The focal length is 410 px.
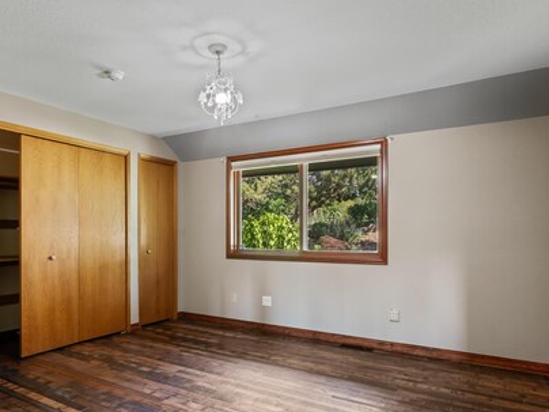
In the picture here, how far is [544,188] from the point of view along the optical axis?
3.69 metres

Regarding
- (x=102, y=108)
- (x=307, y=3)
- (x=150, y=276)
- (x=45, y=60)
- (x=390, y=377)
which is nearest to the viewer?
(x=307, y=3)

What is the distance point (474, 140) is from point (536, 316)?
62.4 inches

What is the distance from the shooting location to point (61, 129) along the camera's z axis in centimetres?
400

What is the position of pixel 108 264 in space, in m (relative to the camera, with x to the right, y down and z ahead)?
(-1.87, 0.66, 4.41)

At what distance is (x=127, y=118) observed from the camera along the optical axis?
4416 mm

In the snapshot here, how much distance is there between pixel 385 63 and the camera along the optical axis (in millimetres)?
3152

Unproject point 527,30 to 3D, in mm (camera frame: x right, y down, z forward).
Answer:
(1508, -1046, 2741)

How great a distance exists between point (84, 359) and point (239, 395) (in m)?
1.62

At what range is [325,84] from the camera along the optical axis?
3569 mm

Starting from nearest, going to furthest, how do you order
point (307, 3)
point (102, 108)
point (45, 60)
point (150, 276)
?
point (307, 3)
point (45, 60)
point (102, 108)
point (150, 276)

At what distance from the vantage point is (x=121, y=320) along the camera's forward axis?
179 inches

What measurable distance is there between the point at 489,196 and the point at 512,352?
4.46 feet

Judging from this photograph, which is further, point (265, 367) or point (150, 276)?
point (150, 276)

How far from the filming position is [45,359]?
3.51 metres

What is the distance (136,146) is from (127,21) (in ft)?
8.73

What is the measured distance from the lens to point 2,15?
89.8 inches

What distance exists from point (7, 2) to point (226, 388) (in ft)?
9.40

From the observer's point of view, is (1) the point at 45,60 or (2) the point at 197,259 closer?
(1) the point at 45,60

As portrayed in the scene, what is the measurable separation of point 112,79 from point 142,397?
2.46 meters

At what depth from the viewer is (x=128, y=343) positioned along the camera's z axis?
4157 mm

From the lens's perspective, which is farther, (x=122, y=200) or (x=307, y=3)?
(x=122, y=200)

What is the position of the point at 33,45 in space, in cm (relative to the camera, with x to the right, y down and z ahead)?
(-161, -107, 265)
